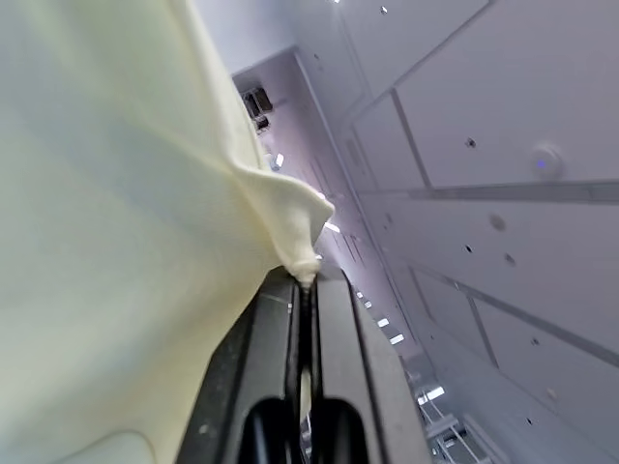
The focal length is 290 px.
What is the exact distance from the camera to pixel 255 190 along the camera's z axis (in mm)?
81

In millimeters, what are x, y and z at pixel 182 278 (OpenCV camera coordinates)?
(-44, 11, 101)

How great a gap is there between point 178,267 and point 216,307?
1.9 centimetres

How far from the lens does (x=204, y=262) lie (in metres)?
0.099

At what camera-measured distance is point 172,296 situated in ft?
0.335

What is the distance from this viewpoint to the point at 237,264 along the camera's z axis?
97 mm

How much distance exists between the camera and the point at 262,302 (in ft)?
0.238

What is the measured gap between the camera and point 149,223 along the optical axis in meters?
0.100

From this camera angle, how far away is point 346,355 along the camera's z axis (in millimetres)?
61

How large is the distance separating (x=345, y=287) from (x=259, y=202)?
0.033 m

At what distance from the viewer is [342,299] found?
0.236 feet

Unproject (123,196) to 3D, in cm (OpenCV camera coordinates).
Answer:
(-6.3, -1.7, 9.9)

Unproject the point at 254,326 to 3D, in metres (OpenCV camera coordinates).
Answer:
(-0.012, 0.018, 0.067)

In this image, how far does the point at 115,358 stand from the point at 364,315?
0.302 feet

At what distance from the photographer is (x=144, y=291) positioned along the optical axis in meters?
0.102
